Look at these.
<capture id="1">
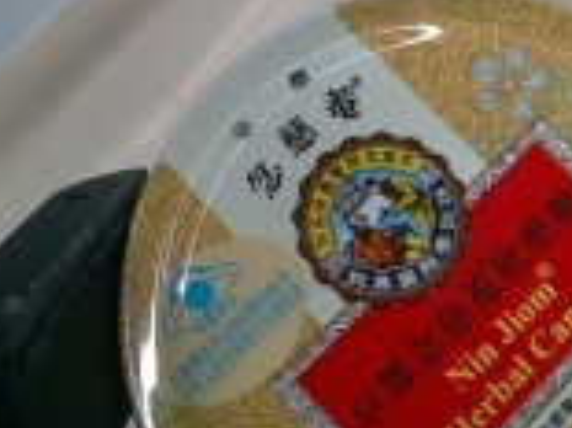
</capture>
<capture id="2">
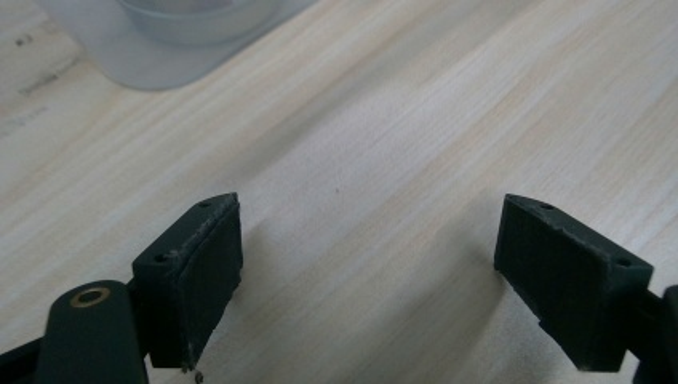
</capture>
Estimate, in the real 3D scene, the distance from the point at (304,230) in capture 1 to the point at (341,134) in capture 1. From the point at (304,230) in capture 1 to the point at (341,134) in capture 1 it is 1.1cm.
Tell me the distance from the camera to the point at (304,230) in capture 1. From the lens, the point at (304,230) in capture 1 is about 8.2cm away.
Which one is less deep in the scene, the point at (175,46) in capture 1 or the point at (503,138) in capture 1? When the point at (175,46) in capture 1 and the point at (503,138) in capture 1 are compared by distance to the camera, the closer is the point at (503,138) in capture 1.
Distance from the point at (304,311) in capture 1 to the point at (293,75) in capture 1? Going straight from the point at (293,75) in capture 1 to the point at (304,311) in capture 1 covers 2.4cm.
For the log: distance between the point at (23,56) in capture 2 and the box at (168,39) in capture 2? A straight line from the point at (23,56) in capture 2 to the box at (168,39) in capture 2 would be 5.7cm long.
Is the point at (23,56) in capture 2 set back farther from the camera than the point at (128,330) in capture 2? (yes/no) yes
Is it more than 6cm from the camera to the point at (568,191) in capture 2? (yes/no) yes
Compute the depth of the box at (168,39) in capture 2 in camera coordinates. The box at (168,39) in capture 2 is at a depth of 13.9cm.
